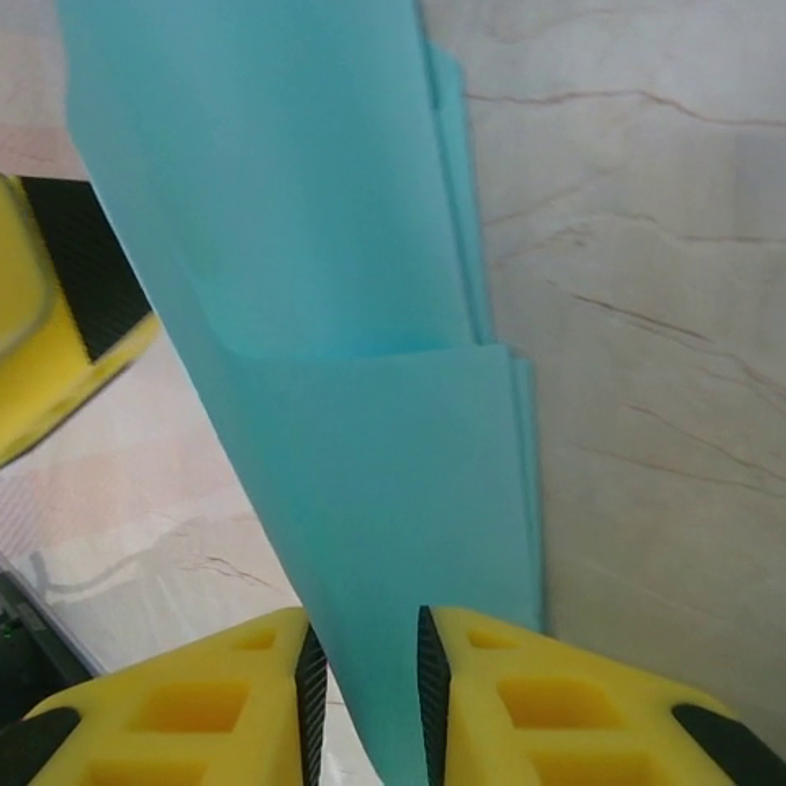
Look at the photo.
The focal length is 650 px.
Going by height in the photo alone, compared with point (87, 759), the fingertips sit higher.
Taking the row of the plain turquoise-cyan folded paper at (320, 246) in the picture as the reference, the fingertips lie below it.
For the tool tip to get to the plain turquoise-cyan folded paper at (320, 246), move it 8 mm left, 48 mm up and 35 mm forward.
